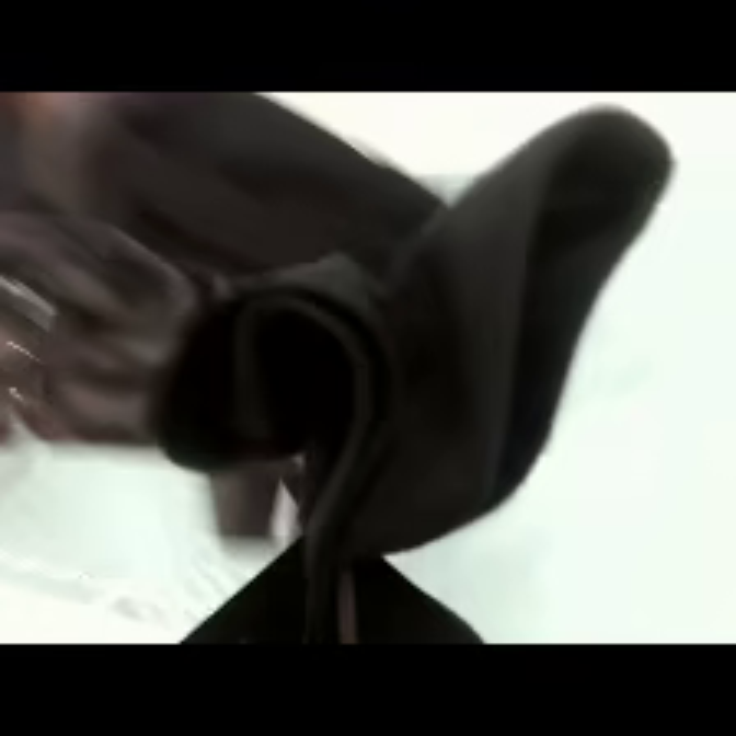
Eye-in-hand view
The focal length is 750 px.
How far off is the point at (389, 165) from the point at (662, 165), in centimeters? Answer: Roughly 13.0 centimeters in a straight line.
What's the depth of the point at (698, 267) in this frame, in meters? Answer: Approximately 0.337 meters.
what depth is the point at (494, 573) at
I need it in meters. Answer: Looks like 0.391 meters.
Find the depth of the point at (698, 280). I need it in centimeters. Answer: The depth is 33.7 centimeters.
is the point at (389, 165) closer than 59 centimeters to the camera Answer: Yes
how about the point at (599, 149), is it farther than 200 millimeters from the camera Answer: Yes
